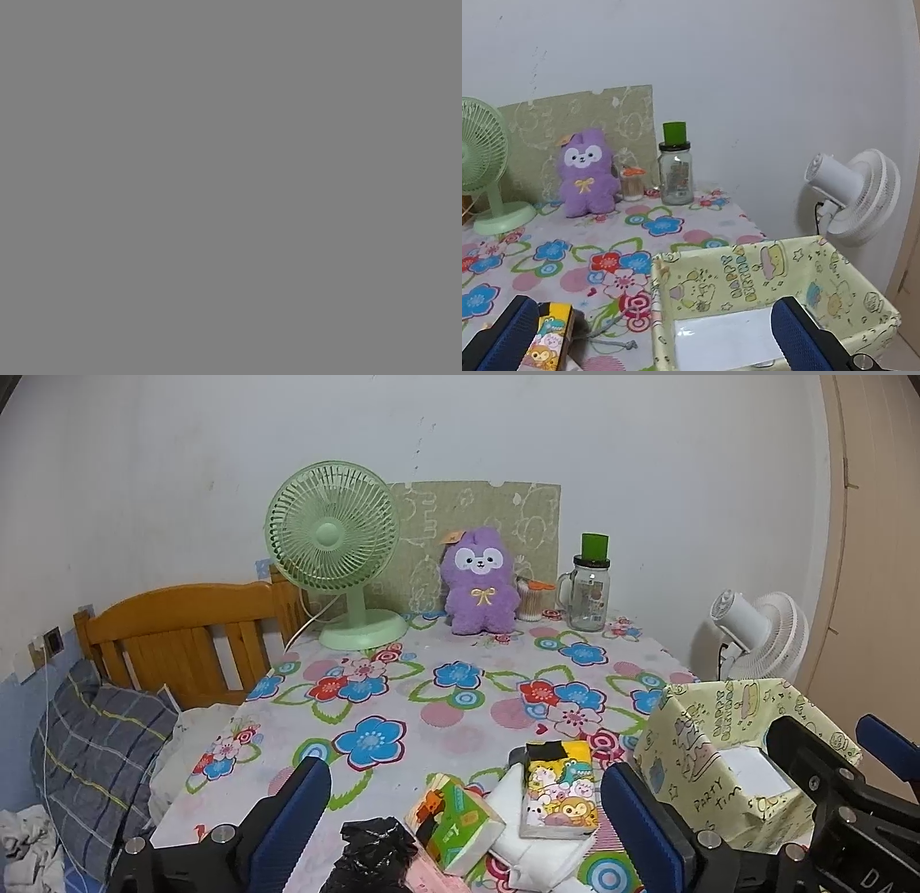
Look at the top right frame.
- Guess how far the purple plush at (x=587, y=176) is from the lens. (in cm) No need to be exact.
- about 65 cm
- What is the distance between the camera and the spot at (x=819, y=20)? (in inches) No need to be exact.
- about 30 in
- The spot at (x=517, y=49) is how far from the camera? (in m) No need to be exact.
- about 0.63 m
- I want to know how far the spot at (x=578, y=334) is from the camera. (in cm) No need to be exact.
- about 29 cm
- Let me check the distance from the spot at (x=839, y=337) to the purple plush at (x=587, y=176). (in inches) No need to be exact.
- about 23 in
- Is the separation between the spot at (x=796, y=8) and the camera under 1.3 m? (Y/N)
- Y
